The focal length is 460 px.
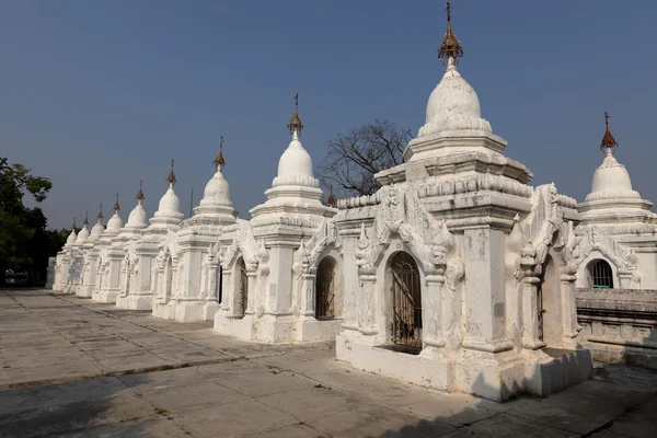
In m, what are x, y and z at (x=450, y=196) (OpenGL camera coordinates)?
(1.97, 0.36, -7.43)

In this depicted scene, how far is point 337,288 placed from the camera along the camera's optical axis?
13516 mm

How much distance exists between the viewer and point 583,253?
1614 cm

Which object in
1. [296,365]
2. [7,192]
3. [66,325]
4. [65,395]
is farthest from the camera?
[7,192]

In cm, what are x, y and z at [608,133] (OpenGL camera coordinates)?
(1175, 361, -1930)

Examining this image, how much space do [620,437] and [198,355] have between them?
790 centimetres

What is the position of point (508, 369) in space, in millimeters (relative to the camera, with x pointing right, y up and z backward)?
(2591, -2166, -6609)

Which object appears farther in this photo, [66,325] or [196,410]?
[66,325]

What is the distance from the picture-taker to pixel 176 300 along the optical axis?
17.7m

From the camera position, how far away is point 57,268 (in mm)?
44906

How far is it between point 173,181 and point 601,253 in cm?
2008

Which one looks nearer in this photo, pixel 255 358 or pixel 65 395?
pixel 65 395

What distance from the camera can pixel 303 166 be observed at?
1467 cm

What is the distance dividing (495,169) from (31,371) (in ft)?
30.2

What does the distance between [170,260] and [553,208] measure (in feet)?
51.7

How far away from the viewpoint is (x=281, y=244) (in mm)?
12555

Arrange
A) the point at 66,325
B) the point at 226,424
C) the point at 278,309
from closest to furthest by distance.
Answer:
1. the point at 226,424
2. the point at 278,309
3. the point at 66,325

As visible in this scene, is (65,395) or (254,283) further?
(254,283)

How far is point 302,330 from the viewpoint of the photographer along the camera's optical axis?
1217 centimetres

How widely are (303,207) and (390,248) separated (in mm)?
5687

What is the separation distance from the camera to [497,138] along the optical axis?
8.66 metres

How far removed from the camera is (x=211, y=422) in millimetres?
5633

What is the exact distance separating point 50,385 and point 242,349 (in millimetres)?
4195
